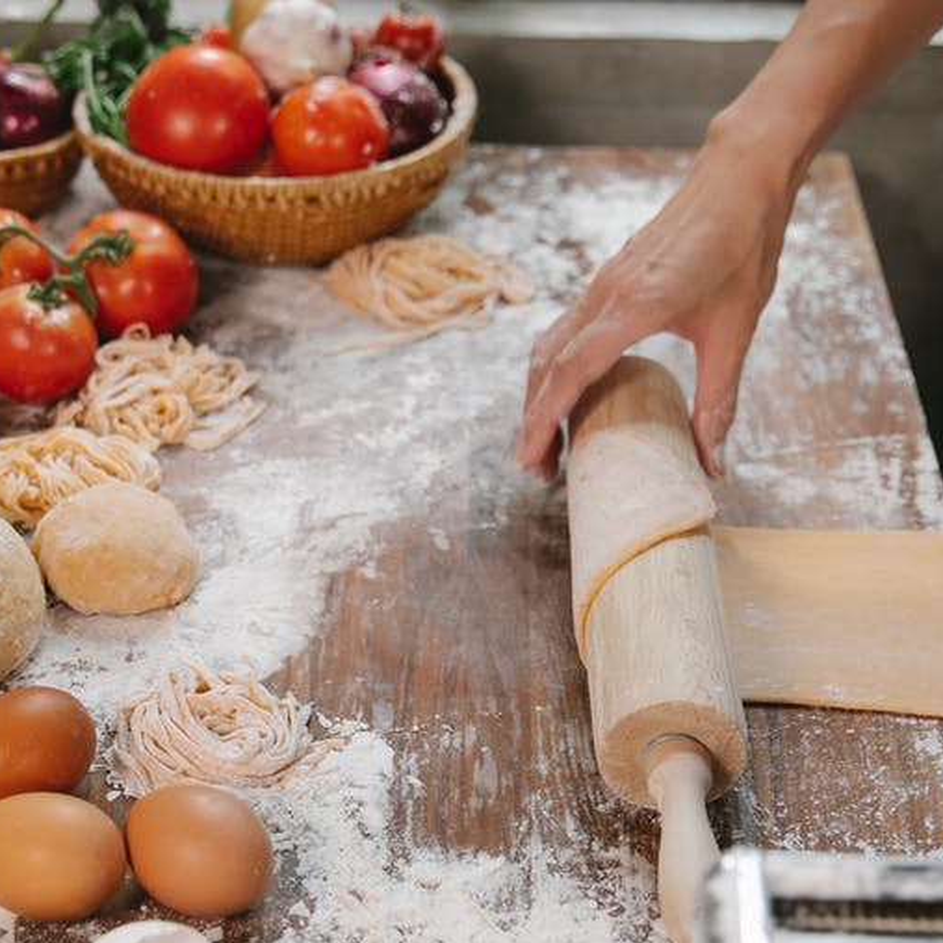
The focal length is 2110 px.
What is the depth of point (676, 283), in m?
0.914
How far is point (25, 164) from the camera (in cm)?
114.2
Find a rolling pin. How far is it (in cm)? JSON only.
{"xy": [654, 620], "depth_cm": 78.7}
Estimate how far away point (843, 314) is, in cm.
108.2
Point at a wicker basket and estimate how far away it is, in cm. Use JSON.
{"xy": [290, 201], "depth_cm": 107.8}
